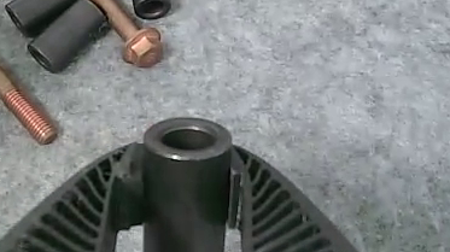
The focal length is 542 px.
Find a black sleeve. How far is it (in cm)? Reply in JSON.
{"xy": [186, 228], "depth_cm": 12.1}
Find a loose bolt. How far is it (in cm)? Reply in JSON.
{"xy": [0, 77], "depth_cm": 23.9}
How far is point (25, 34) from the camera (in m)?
0.26
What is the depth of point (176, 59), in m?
0.26
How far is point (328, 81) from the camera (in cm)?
25.9
